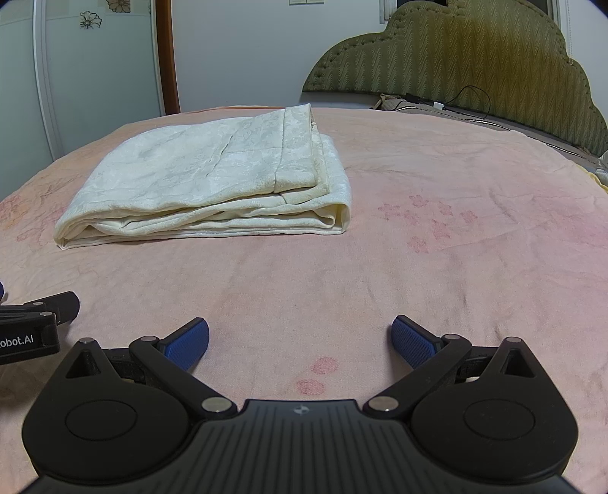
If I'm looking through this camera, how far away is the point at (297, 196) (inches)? It's about 8.4 inches away.
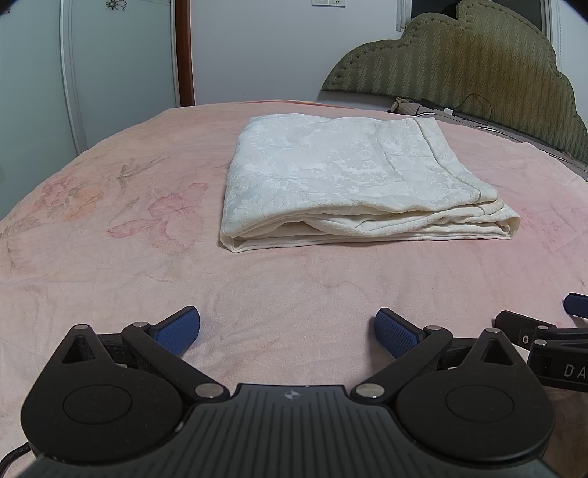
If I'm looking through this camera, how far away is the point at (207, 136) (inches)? It's about 15.6 inches away.
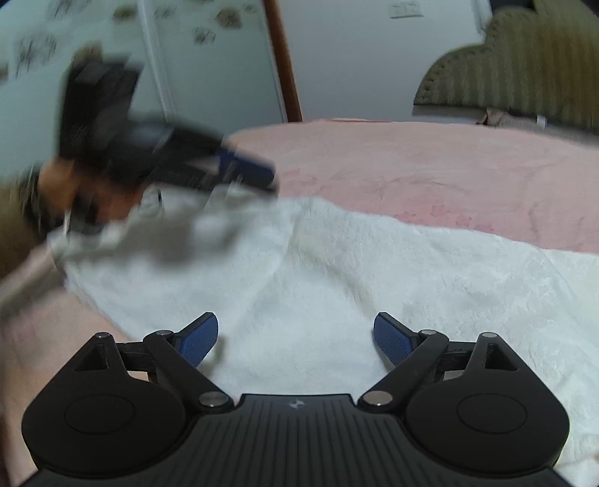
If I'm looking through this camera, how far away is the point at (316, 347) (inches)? It's about 6.3 inches away.
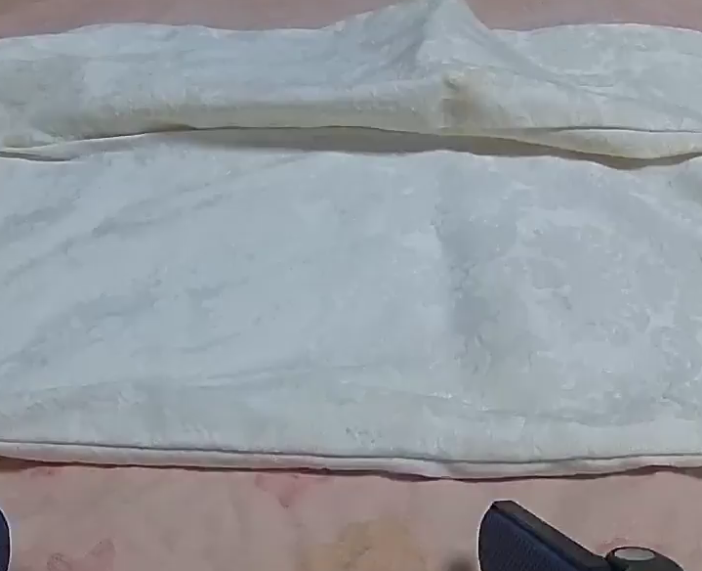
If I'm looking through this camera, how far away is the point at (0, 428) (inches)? It's about 8.2 inches away.
